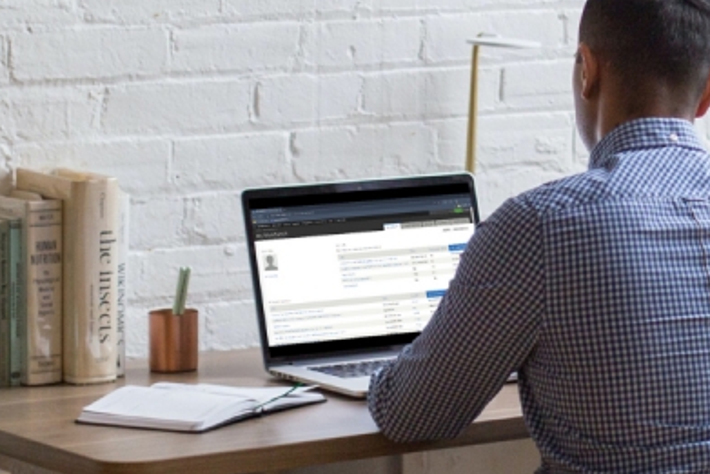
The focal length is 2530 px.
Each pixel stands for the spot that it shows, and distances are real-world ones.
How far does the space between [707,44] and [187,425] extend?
0.79 metres

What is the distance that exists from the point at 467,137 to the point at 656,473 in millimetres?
1531

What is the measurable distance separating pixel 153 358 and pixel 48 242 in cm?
32

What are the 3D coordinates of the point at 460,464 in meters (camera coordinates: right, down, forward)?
(0.19, 0.41, 4.54)

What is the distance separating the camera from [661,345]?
2.80 metres

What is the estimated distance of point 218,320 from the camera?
162 inches

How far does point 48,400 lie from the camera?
11.3 ft

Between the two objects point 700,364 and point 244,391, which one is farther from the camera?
point 244,391

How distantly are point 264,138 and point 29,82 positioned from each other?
471 millimetres

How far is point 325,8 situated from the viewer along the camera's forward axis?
4.11 meters

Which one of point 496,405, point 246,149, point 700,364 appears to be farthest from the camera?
point 246,149

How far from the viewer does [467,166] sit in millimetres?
4243

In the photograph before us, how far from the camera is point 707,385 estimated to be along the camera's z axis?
281 centimetres

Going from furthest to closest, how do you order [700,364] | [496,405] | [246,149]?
[246,149] > [496,405] > [700,364]

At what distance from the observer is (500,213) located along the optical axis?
2.88 m

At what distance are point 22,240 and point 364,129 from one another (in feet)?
2.76

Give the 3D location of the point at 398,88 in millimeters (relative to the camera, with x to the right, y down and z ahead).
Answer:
(73, -249, 4236)

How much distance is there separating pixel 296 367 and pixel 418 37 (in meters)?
0.79

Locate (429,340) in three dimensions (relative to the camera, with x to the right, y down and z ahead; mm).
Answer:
(88, 122, 2978)

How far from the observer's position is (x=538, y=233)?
2827mm

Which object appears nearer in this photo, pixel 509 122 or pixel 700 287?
pixel 700 287

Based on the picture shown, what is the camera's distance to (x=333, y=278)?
3.77 meters

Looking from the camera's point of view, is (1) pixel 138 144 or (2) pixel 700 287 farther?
(1) pixel 138 144
